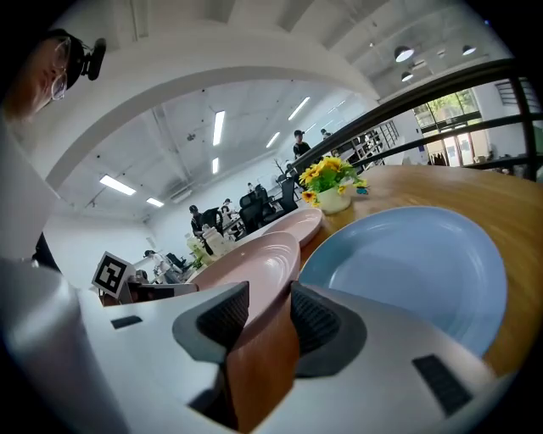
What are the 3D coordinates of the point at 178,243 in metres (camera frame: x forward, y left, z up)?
(4.444, 3.706, -0.943)

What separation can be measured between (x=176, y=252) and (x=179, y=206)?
1.876m

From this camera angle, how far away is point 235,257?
0.760ft

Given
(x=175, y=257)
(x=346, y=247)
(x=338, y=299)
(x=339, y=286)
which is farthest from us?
(x=175, y=257)

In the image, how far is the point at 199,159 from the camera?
4.142m

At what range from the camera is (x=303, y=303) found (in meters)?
0.079

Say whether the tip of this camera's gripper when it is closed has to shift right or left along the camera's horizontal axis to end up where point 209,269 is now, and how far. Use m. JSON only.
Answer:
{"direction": "left", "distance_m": 0.110}

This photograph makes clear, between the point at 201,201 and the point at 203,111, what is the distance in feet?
11.239

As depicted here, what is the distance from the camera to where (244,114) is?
329.1cm

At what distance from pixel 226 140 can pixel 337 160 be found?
4.909 m

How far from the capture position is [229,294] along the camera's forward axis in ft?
0.255

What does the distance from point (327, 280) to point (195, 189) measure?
5915 mm

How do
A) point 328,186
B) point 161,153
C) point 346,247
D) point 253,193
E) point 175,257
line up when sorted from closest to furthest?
point 346,247, point 328,186, point 253,193, point 161,153, point 175,257

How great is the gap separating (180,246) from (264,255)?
5.664m

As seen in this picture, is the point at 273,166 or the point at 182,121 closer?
the point at 182,121

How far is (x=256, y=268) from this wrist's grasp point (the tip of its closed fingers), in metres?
0.089

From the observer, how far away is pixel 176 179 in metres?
4.037

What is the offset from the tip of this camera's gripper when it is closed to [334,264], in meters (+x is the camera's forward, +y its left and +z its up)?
(0.087, -0.113, -0.021)

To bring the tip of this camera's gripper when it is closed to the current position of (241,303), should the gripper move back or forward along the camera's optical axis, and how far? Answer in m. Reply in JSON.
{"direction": "back", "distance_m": 0.021}

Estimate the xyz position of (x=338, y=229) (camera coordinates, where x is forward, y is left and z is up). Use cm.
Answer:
(29.2, -16.7, -2.2)

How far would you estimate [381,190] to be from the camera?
1.024ft

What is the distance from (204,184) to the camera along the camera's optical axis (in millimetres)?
5061

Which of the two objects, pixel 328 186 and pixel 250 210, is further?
pixel 250 210

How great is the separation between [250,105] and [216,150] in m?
2.042

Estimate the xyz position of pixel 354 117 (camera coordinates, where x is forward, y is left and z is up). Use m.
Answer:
(3.273, -2.905, 3.598)

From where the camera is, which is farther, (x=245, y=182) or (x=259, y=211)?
(x=245, y=182)

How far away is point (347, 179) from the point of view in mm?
327
